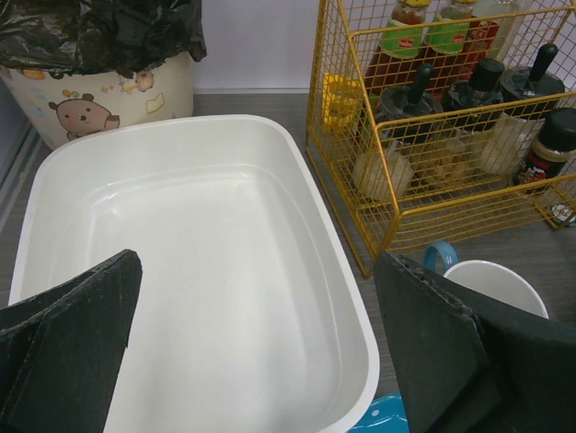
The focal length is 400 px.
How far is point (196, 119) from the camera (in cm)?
46.1
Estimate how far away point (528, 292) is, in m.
0.309
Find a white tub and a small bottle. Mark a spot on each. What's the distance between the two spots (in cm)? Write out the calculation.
White tub: at (191, 191), depth ≈ 49.1 cm
Small bottle: at (568, 126), depth ≈ 37.2 cm
Offset across the image ≈ 38.3 cm
Depth offset = 49.1 − 37.2 = 11.9 cm
Distance = √(offset across the image² + depth offset²) = √(38.3² + 11.9²) = 40.1 cm
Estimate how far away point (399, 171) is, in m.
0.424
